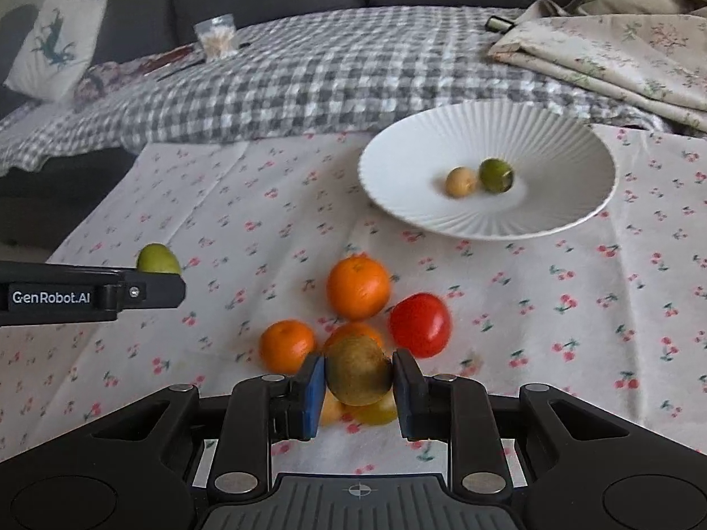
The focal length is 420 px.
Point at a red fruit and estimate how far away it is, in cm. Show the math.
Pixel: (421, 320)
Edges: (407, 298), (435, 354)
Apparent size = sqrt((435 - 407)^2 + (354 - 298)^2) = 63 px
Real size: about 3.7 cm
Distance from the camera = focal length * real size / apparent size = 420 * 3.7 / 63 = 24.7 cm
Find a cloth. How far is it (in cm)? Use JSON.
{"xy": [667, 310], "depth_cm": 23.1}
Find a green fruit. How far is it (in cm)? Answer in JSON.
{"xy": [497, 176], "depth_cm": 33.7}
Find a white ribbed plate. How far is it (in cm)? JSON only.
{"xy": [563, 166], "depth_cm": 33.4}
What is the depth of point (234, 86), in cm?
52.9
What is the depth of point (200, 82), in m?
0.56
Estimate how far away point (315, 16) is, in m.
0.83
